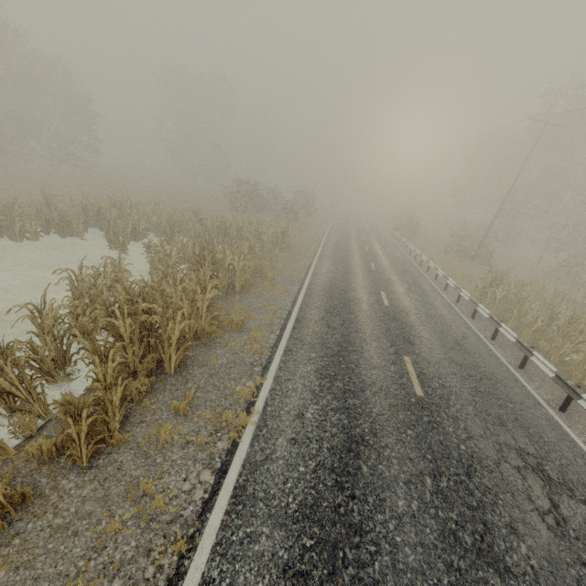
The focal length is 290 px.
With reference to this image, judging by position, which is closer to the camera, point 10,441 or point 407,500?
point 407,500

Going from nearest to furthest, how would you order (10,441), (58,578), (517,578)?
(58,578)
(517,578)
(10,441)

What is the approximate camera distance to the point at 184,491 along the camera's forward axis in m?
4.41

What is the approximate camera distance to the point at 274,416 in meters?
5.86

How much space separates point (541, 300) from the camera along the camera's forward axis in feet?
56.7

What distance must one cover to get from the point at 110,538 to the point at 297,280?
37.9 feet

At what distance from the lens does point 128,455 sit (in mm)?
4785

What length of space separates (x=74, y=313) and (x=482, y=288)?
60.3 feet

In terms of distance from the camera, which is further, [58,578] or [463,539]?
[463,539]

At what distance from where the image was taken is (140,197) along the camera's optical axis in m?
28.6

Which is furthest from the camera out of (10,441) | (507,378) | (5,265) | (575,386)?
(5,265)

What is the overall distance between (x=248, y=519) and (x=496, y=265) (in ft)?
104

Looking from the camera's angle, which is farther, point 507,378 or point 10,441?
point 507,378

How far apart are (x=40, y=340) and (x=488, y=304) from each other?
17120 mm

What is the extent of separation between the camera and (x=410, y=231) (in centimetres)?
3428

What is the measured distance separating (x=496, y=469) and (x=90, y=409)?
275 inches

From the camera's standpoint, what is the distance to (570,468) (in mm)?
5879

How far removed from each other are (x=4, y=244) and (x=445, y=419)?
1894 cm
